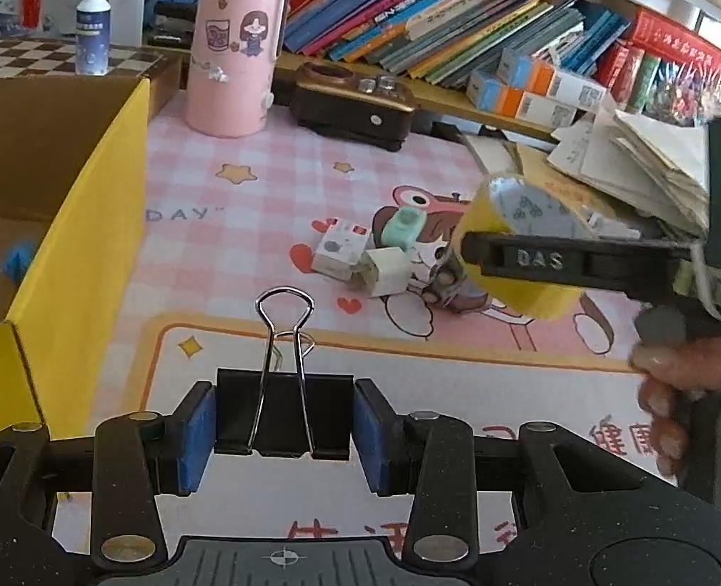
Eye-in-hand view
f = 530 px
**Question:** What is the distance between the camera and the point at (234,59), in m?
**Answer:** I'd say 0.440 m.

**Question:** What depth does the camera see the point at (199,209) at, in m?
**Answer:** About 0.391 m.

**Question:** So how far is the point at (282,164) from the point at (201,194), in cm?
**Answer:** That's roughly 9.5 cm.

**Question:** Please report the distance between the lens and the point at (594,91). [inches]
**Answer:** 24.7 in or so.

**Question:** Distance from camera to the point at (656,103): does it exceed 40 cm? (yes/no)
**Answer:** Yes.

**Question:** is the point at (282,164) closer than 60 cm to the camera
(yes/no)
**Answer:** Yes.

